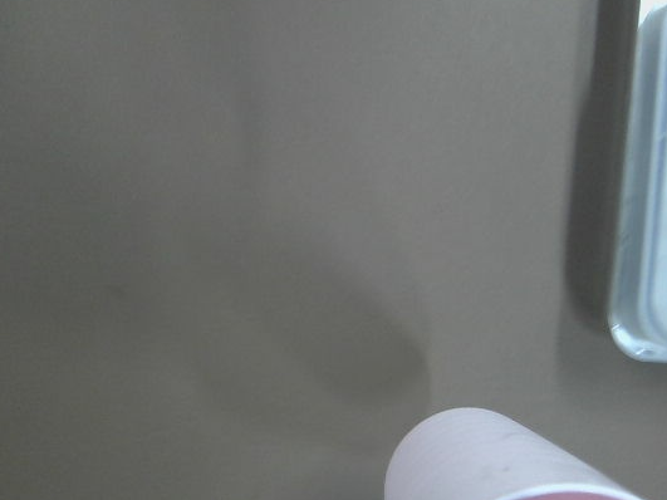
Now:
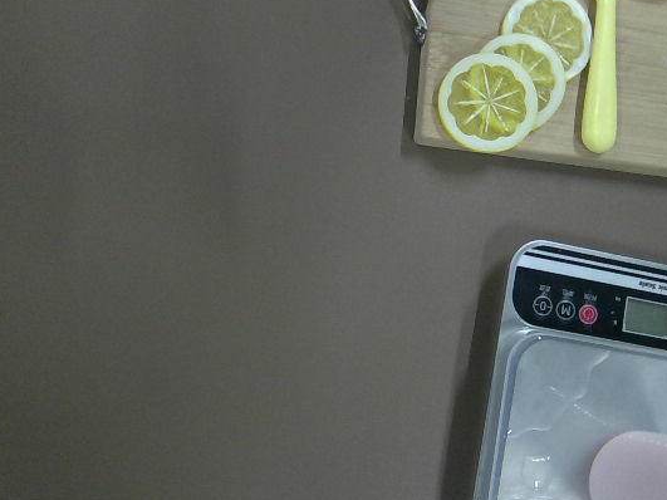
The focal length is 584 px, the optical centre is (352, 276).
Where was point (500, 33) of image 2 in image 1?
out of view
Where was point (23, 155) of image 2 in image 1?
out of view
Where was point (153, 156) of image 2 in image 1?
out of view
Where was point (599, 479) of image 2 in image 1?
out of view
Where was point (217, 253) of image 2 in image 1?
out of view
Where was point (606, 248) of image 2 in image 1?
out of view
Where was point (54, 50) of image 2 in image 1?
out of view
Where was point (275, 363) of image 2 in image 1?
[326, 81]
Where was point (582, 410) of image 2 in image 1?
out of view
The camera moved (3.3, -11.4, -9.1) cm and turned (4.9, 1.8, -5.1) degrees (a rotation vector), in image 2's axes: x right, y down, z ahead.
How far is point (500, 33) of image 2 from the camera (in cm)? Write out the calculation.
In image 1: out of view, so can't triangulate
Estimated depth ≈ 34.7 cm
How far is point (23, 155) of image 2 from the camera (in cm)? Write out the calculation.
In image 1: out of view, so can't triangulate
Estimated depth ≈ 32.9 cm
